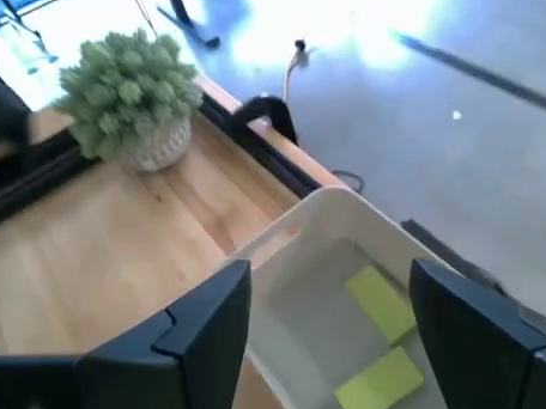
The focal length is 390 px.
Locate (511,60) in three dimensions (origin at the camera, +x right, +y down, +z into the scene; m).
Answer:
(1.131, -0.685, 1.756)

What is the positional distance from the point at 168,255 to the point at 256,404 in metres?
0.17

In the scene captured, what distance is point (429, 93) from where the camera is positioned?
5.676 ft

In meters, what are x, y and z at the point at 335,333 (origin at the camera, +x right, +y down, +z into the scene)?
(0.053, 0.107, 0.319)

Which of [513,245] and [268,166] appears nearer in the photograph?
[268,166]

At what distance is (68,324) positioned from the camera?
37.9 cm

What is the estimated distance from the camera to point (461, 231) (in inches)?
50.94

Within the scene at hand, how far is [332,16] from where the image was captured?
88.94 inches

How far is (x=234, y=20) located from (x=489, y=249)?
6.555ft

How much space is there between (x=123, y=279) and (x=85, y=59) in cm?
22.2

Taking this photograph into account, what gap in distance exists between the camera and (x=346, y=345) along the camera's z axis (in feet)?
1.02

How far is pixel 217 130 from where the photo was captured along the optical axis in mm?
501

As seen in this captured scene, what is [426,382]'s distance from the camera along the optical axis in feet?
0.92

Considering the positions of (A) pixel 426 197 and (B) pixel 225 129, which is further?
(A) pixel 426 197

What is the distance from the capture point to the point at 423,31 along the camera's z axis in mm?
2018

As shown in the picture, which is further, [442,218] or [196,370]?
[442,218]

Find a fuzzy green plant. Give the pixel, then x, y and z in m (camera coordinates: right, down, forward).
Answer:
(129, 87), at (-0.136, -0.112, 0.380)

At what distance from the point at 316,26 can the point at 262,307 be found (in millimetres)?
2196
